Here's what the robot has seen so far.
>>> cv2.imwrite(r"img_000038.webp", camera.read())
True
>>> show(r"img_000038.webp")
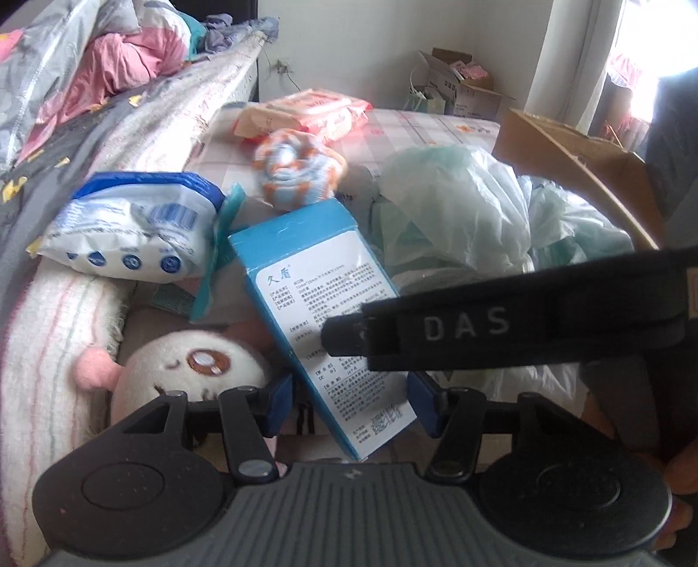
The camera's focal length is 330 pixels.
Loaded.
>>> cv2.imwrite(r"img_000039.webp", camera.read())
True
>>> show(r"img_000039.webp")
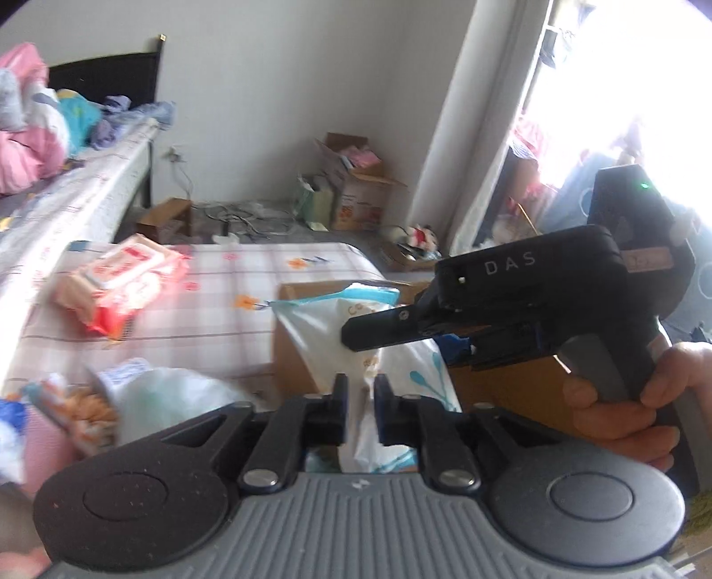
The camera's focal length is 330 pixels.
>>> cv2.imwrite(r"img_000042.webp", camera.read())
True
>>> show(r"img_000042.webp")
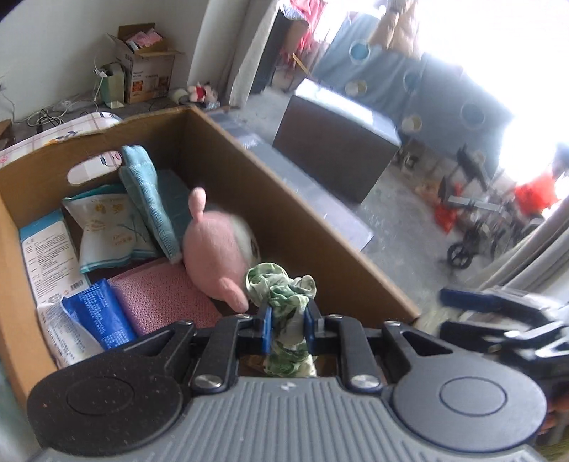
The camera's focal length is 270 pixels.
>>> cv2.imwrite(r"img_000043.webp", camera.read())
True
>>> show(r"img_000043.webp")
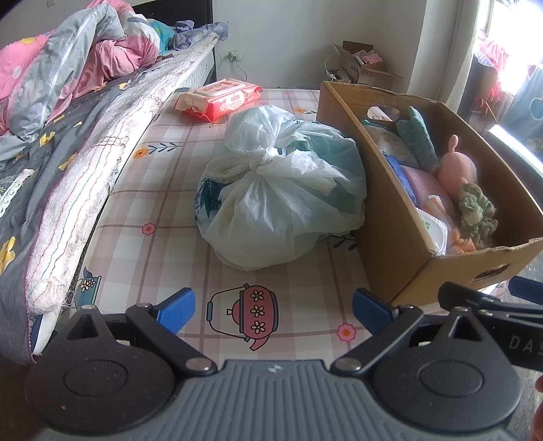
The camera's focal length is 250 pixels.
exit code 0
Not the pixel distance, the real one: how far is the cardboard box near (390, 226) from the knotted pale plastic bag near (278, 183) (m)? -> 0.122
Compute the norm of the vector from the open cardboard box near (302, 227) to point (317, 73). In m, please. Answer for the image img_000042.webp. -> 2.325
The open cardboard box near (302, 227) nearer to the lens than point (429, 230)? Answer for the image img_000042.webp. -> yep
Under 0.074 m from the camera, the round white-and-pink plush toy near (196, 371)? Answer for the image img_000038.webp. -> nope
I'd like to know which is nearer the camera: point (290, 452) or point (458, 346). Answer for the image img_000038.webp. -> point (458, 346)
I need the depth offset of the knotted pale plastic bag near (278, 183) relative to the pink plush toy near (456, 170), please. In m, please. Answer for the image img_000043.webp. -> -0.062
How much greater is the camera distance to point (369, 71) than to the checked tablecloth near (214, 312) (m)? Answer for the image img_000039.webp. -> 1.174
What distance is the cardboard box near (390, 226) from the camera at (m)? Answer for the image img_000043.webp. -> 0.231
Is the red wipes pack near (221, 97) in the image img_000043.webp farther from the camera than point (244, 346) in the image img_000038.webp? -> yep
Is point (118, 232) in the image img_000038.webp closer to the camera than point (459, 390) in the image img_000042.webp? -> nope
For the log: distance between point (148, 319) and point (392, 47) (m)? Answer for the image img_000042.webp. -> 1.938
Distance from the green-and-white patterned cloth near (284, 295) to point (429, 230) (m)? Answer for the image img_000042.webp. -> 1.603
